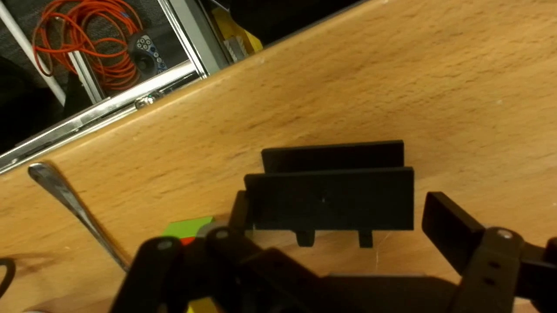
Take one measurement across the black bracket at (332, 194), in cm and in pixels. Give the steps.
Real size ≈ 8.2 cm
Endpoints: (237, 194), (413, 194)
Size in the image = 413 - 237 = 176 px
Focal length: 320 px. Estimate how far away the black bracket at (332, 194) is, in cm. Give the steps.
Depth = focal length · real size / size in the image = 320 · 8.2 / 176 = 14.9 cm
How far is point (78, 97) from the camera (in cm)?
113.0
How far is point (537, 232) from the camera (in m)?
0.19
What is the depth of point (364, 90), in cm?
16.3
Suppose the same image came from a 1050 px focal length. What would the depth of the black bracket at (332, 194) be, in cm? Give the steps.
Depth = focal length · real size / size in the image = 1050 · 8.2 / 176 = 48.9 cm
